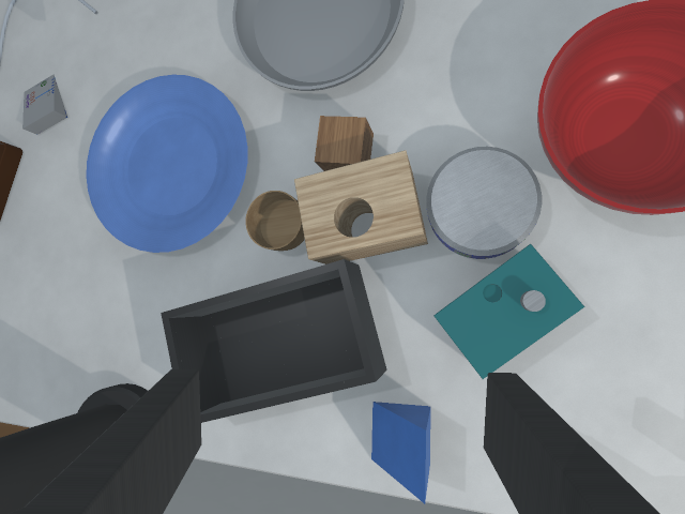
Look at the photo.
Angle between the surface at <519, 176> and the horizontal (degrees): 0°
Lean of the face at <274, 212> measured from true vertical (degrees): 90°
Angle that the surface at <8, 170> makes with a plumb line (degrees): 0°
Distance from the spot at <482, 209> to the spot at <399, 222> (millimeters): 67 mm
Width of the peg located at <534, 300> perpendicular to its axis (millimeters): 14 mm
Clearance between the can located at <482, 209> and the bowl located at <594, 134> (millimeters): 13 mm
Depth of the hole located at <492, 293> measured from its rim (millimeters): 4 mm
